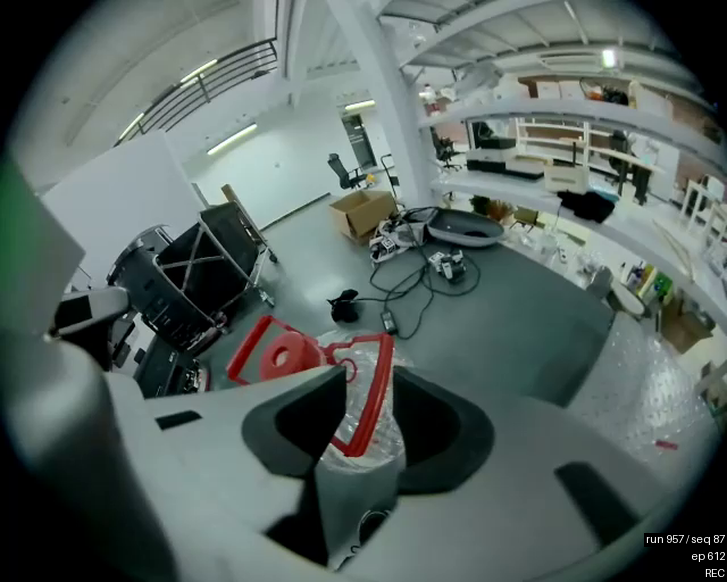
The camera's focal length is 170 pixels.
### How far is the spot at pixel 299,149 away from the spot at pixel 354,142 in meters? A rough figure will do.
2.9

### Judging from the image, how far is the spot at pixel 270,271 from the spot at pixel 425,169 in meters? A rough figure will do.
1.7

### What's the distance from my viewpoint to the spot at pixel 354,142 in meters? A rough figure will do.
5.2

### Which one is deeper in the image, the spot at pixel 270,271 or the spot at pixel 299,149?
spot at pixel 299,149

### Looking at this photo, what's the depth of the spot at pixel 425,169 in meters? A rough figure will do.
1.0

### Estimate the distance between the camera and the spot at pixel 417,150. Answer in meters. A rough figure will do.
1.0

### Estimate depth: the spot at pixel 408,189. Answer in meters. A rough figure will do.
1.2

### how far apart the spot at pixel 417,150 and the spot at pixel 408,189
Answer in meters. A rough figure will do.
0.3

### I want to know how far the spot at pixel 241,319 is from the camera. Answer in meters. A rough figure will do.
1.2

